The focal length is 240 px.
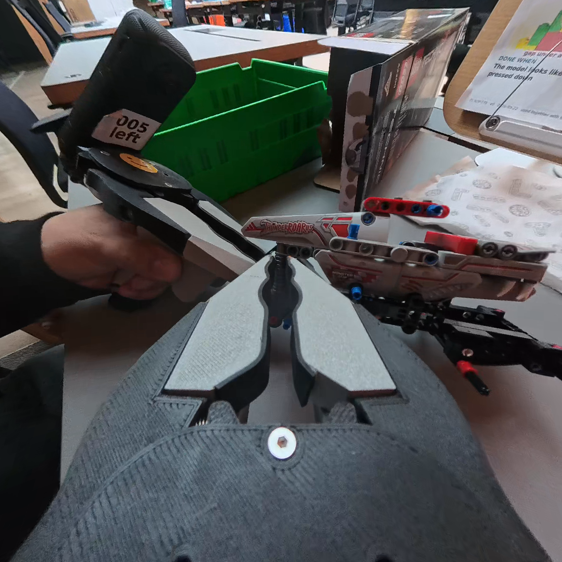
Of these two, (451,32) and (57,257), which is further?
(451,32)

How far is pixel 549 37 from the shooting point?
0.226m

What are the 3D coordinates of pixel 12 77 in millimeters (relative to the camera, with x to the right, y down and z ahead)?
(-4589, -3476, 4046)

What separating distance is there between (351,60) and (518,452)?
0.374m

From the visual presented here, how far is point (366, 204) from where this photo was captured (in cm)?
13.4

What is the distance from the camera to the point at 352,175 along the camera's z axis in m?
0.254

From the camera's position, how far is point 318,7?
98.92 inches

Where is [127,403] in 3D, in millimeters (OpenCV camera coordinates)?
(-39, 31, 61)

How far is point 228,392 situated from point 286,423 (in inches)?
4.62

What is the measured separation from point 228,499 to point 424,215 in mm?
148

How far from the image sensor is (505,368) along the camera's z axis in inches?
6.69

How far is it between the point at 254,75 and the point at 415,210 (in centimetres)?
46.5

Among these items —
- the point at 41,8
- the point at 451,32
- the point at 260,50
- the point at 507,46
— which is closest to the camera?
the point at 507,46

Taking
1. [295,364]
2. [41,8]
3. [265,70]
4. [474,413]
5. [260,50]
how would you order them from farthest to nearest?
[41,8] → [260,50] → [265,70] → [474,413] → [295,364]

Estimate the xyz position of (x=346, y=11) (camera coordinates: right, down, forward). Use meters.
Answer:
(1.009, -4.158, 3.654)

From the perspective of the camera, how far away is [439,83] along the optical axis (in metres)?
0.383

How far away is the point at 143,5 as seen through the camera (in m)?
3.204

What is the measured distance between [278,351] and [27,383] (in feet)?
0.877

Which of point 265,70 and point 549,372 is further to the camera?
point 265,70

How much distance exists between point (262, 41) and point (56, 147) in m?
2.274

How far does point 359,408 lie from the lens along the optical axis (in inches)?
2.38

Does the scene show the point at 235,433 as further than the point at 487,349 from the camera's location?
No

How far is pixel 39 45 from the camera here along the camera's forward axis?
3.221m
